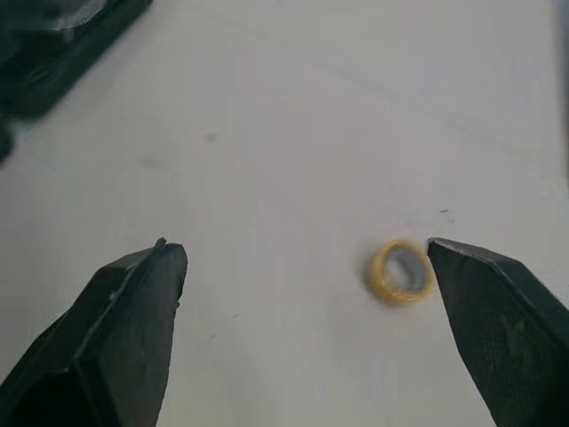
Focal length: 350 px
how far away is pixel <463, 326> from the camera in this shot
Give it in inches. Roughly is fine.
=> 3 inches
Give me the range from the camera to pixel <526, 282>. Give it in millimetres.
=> 67 millimetres
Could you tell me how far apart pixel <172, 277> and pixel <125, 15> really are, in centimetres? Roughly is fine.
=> 30 centimetres
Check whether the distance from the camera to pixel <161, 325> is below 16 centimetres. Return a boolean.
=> true
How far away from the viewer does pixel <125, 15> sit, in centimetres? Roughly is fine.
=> 30 centimetres
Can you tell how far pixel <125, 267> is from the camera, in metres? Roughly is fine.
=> 0.07 metres
